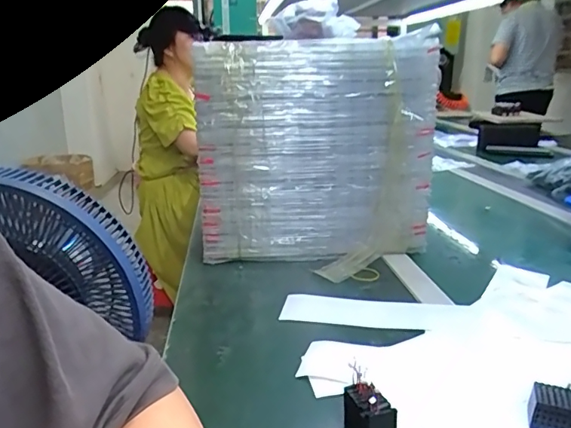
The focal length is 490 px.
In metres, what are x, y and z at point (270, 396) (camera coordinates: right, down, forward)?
(-0.014, 0.164, 0.440)

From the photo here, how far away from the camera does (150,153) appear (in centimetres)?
180.3

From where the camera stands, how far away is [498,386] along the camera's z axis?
552 mm

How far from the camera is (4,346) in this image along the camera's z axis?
0.25 meters

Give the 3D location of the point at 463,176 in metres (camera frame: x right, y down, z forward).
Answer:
(0.472, -0.099, 1.296)

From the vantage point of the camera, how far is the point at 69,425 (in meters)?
0.26

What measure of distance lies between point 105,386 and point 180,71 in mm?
1591

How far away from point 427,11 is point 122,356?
277.7cm

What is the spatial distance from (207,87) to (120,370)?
0.44 metres

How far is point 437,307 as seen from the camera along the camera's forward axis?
23.00 inches

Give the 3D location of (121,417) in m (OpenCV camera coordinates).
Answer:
(-0.096, 0.118, 0.285)

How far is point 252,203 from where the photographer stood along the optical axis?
69.4 centimetres

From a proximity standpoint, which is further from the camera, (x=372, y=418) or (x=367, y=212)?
(x=367, y=212)

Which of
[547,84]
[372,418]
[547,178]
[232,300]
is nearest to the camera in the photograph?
[372,418]

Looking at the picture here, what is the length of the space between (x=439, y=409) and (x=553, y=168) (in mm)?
783

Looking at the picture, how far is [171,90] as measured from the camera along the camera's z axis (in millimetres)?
1673

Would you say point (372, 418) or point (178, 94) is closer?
point (372, 418)

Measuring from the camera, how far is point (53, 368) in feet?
0.84

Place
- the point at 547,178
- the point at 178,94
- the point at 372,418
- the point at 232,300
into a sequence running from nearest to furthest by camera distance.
the point at 372,418, the point at 232,300, the point at 547,178, the point at 178,94

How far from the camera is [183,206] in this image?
1731mm

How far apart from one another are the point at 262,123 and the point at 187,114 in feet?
3.46

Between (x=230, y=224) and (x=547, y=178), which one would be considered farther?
(x=547, y=178)

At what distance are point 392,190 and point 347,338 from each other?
263mm
